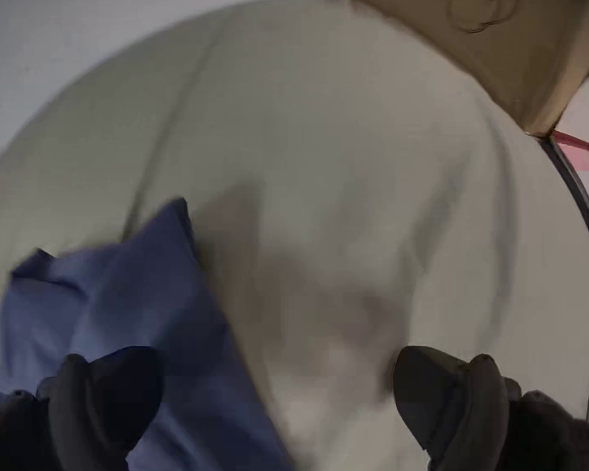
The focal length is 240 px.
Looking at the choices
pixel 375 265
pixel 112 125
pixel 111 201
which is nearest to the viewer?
pixel 375 265

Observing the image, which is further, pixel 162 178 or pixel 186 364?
pixel 162 178

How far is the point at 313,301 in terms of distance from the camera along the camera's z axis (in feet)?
0.327

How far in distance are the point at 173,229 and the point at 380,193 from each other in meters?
0.109

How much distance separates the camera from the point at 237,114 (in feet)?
0.486

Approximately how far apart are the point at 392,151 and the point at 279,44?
0.175 m

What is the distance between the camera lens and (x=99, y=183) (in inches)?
5.28

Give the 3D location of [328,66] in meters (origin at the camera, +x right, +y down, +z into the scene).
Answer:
(0.032, -0.146, 0.170)

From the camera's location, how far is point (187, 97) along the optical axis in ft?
0.537

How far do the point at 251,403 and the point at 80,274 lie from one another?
12.4cm

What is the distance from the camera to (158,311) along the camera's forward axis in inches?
3.64

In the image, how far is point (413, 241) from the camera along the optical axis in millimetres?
109

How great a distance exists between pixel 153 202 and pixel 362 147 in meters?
0.129

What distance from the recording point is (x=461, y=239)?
0.356 feet

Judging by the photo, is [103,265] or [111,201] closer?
[103,265]

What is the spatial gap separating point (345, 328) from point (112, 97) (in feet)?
1.060

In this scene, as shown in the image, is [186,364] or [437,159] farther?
[437,159]

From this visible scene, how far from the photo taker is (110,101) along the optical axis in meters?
0.186

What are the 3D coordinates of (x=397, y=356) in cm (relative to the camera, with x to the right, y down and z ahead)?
(4.6, 5.3, 8.9)

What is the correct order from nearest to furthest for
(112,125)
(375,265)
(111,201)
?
(375,265)
(111,201)
(112,125)

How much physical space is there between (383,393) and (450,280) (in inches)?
2.47

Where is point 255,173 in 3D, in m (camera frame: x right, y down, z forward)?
(-0.021, -0.034, 0.127)

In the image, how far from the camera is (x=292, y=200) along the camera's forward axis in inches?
4.70
